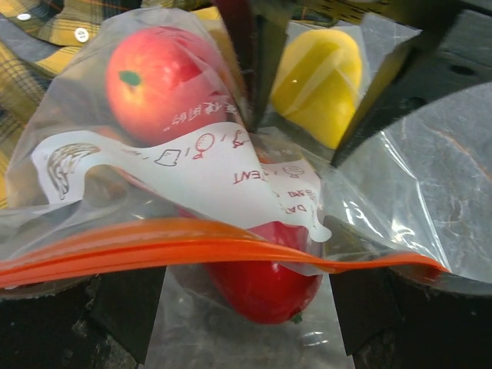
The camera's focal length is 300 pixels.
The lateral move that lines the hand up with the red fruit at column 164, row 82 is 4 centimetres to the left.
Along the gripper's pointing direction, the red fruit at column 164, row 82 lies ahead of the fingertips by 6 centimetres.
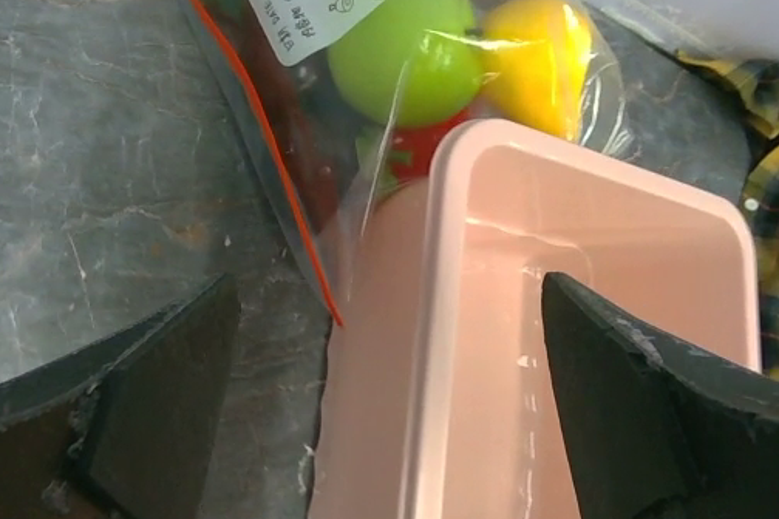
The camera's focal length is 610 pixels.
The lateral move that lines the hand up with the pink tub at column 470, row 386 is 5 centimetres to the right.
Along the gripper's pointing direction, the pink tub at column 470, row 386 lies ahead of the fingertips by 8 centimetres.
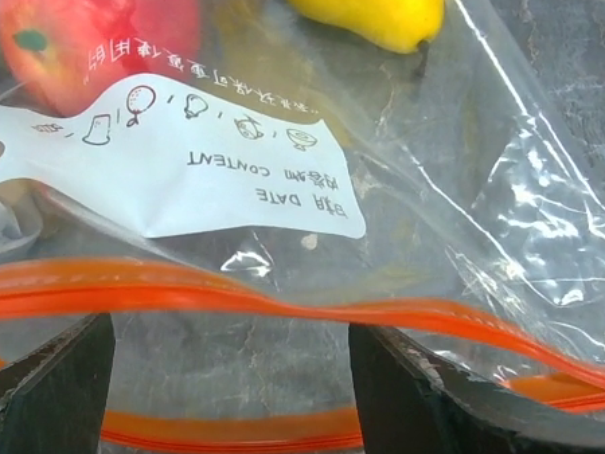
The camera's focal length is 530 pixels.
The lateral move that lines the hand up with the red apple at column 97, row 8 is 5 centimetres to the left.
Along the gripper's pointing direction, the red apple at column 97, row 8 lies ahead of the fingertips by 10 centimetres.
